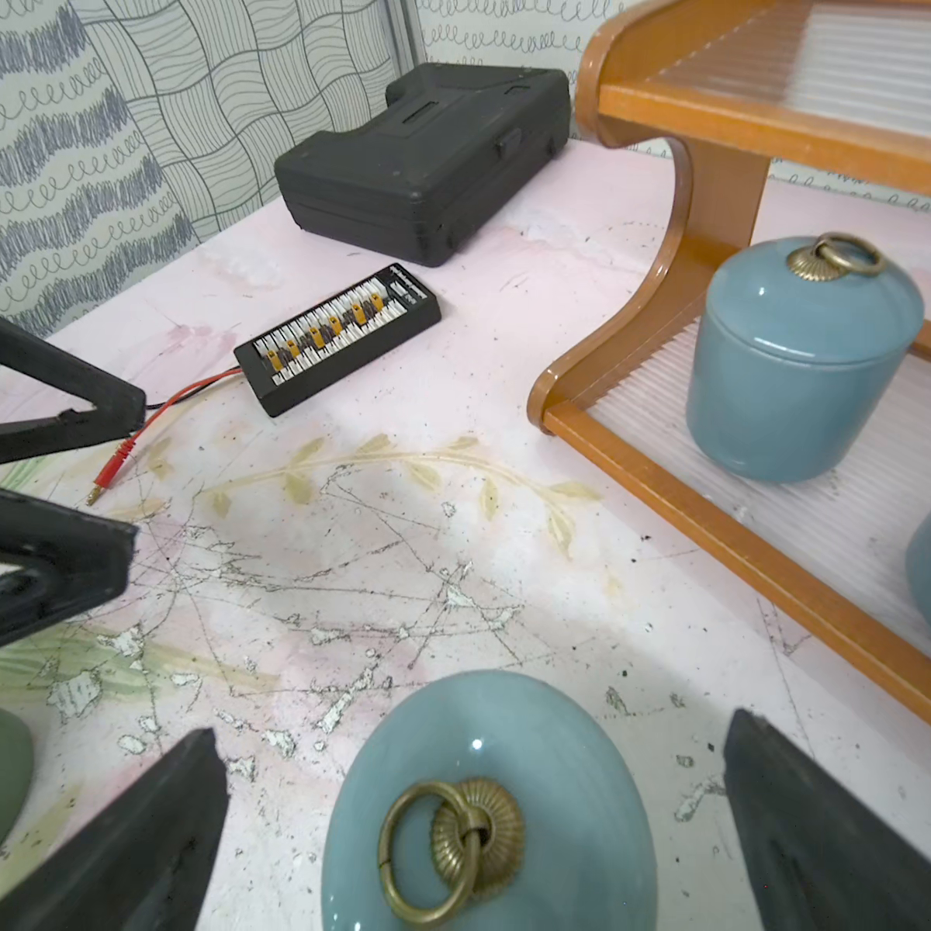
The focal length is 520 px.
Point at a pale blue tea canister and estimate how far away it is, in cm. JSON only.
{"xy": [490, 822], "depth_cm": 11.8}
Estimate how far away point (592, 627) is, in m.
0.238
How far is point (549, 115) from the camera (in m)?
0.474
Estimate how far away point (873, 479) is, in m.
0.255
